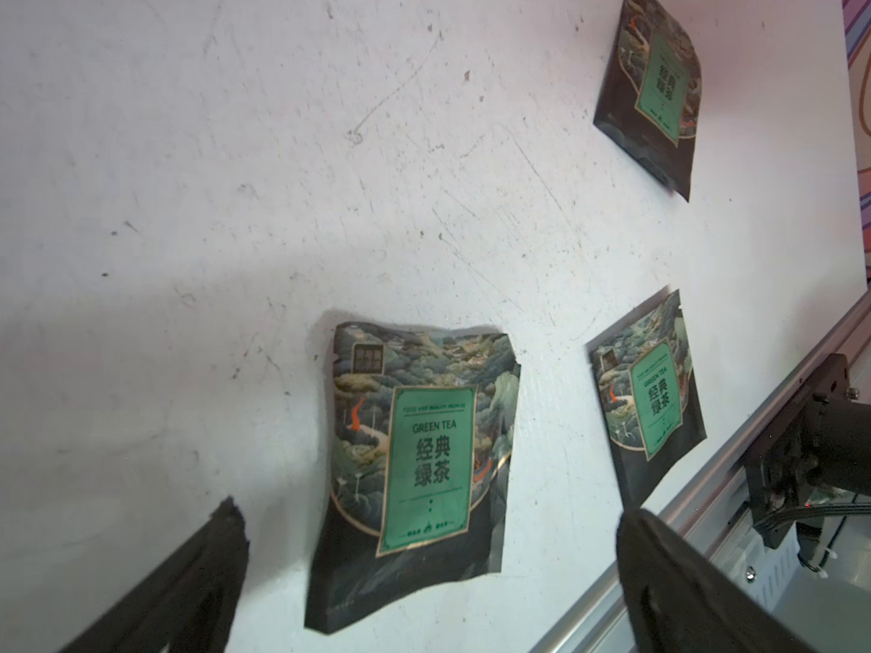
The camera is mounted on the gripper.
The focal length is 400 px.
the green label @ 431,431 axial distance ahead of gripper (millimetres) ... 43
